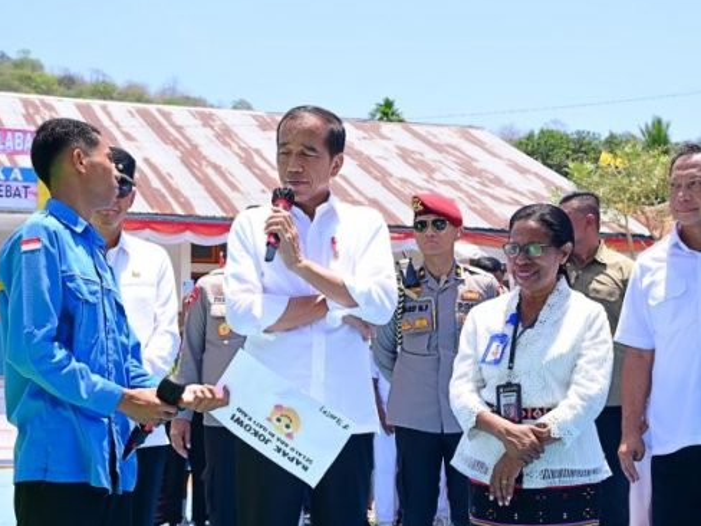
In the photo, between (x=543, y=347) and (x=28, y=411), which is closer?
(x=28, y=411)

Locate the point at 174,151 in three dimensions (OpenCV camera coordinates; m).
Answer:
(-3.66, -2.32, 23.18)

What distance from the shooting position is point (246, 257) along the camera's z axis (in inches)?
147

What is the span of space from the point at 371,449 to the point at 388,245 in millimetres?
702

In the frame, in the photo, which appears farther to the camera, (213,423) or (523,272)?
(213,423)

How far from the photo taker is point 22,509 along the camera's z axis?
10.1ft

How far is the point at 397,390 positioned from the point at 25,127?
18.8m

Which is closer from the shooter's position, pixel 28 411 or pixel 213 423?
pixel 28 411

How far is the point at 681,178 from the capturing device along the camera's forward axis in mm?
4399

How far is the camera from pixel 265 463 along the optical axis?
3.59m

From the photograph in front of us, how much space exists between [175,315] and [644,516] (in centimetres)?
364

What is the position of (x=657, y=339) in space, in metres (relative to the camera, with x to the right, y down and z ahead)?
(1.21, 0.30, 4.42)

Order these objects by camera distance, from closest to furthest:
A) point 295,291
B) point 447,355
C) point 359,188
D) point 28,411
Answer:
point 28,411, point 295,291, point 447,355, point 359,188

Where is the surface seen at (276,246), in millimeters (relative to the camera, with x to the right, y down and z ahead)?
(-235, -52, 3541)

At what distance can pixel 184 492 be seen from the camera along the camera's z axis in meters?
7.85

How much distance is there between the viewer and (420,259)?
5.99 metres

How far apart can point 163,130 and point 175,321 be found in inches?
791

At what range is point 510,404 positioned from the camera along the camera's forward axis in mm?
4073

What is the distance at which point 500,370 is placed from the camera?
416 centimetres

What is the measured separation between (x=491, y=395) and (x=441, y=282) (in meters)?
1.25

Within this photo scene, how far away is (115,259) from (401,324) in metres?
1.42

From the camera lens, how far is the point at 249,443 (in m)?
3.52

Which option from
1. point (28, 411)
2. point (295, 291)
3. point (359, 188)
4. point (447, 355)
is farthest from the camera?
point (359, 188)
